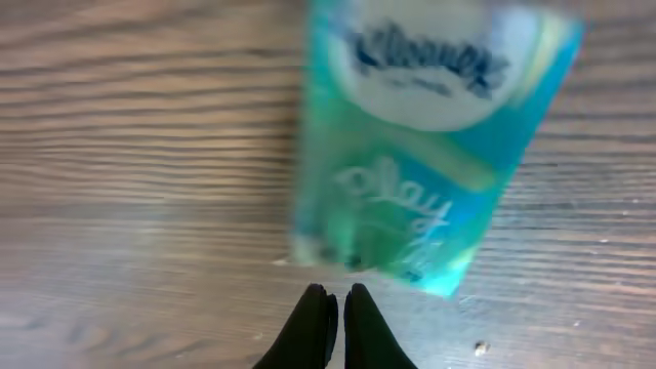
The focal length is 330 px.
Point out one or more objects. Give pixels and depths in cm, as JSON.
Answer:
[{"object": "teal Kleenex tissue packet", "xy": [420, 154], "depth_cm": 7.8}]

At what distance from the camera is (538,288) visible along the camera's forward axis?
0.12 metres

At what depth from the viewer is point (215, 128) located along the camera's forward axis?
11.7 cm

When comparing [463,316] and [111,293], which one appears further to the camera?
[111,293]

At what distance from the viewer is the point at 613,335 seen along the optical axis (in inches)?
4.66

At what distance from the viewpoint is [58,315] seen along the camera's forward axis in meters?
0.21

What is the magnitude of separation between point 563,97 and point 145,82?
129mm

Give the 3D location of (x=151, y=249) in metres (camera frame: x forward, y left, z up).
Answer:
(0.158, 0.085, -0.031)

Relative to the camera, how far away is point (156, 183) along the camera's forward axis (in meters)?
0.14

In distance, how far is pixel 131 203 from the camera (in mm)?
146

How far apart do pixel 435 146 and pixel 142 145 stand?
10.9 cm

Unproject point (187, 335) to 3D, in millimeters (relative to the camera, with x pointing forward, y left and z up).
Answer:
(188, 81, -85)

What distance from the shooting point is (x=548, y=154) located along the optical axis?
9.4 centimetres

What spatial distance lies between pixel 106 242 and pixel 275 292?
89 mm

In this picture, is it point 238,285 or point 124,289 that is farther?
point 124,289

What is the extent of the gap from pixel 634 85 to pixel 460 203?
0.169ft

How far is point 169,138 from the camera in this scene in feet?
0.41

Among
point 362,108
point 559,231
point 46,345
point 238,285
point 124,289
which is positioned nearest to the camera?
point 362,108
